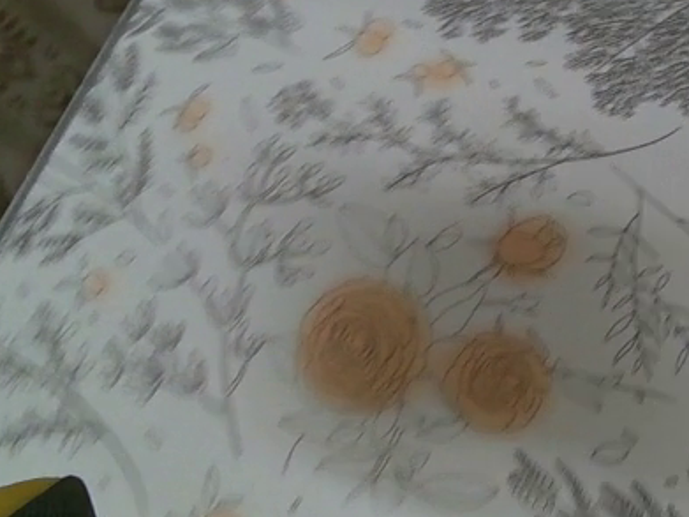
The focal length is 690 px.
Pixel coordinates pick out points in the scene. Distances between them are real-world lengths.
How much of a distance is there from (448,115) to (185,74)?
0.335 ft

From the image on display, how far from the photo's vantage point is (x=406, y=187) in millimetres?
212

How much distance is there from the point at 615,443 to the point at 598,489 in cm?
1.2

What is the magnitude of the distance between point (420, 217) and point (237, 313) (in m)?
0.064

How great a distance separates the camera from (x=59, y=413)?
22.7 cm

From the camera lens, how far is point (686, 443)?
16.3 centimetres

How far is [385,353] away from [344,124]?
0.079 meters

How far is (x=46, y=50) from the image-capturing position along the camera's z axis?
0.327m

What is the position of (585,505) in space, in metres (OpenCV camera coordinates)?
(0.060, 0.062, 0.166)

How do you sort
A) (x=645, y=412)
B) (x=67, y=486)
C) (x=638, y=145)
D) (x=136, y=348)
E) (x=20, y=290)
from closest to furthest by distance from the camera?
1. (x=67, y=486)
2. (x=645, y=412)
3. (x=638, y=145)
4. (x=136, y=348)
5. (x=20, y=290)

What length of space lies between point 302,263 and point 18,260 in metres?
0.109

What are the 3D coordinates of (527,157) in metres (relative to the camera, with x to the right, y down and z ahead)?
(0.055, -0.030, 0.202)

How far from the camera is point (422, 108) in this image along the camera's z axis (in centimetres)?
22.0

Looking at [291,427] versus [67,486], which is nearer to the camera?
[67,486]

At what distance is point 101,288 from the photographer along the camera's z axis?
0.780 feet

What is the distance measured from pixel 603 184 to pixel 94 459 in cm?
17.4

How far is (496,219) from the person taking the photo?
19.9cm

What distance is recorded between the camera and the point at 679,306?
174 mm

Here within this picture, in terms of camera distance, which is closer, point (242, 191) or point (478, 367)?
point (478, 367)

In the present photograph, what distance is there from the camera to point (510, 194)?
200mm

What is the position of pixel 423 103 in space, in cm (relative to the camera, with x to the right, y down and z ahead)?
(2.6, -5.0, 22.0)

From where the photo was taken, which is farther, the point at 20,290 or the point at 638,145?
the point at 20,290

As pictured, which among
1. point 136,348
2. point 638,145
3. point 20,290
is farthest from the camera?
point 20,290
